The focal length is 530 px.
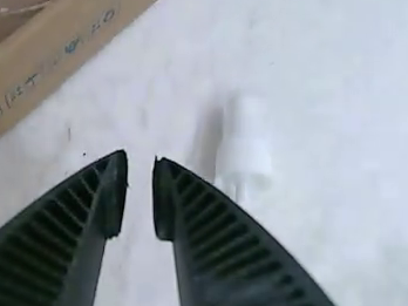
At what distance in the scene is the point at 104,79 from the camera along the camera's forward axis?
26.8 cm

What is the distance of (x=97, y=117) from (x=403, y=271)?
0.528 ft

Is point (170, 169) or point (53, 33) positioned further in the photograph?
point (53, 33)

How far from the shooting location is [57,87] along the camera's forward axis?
25.4 centimetres

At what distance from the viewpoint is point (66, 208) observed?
0.371 feet

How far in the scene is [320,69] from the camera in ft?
0.988

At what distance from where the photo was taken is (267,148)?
10.41 inches

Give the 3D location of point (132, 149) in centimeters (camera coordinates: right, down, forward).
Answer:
(-3.5, -0.2, 25.4)

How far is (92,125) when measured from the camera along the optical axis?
25.6 centimetres

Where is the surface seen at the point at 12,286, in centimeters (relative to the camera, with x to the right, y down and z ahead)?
(-3.3, 2.3, 9.0)

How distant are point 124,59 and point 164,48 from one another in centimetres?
2.4

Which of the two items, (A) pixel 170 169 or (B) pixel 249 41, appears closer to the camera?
(A) pixel 170 169

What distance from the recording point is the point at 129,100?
0.874 ft

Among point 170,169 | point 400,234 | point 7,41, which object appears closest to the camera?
point 170,169

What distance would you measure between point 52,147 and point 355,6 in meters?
0.204

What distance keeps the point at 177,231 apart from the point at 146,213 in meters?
0.130

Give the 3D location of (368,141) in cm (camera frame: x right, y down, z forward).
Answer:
(8.6, -0.7, 28.6)

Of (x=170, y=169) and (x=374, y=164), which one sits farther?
(x=374, y=164)

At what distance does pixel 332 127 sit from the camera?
0.286 m

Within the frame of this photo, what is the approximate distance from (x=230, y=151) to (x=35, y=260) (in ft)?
0.533

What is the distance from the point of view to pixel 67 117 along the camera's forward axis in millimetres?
254

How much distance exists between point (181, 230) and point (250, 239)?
0.049 feet

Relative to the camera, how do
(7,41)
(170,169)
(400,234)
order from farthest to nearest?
(400,234)
(7,41)
(170,169)
